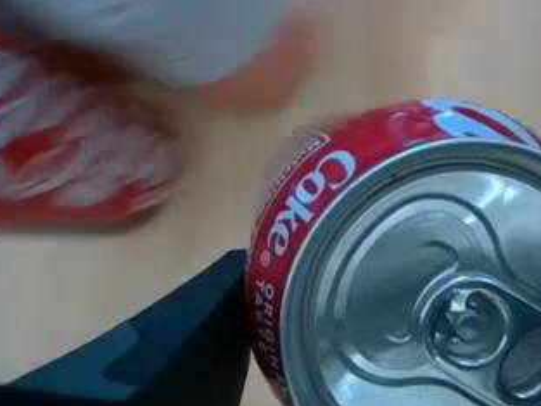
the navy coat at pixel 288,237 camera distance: not in frame
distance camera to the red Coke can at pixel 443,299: 7.9 cm
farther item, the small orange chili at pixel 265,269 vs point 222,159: not visible
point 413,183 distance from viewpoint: 7.8 cm
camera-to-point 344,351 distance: 8.1 cm
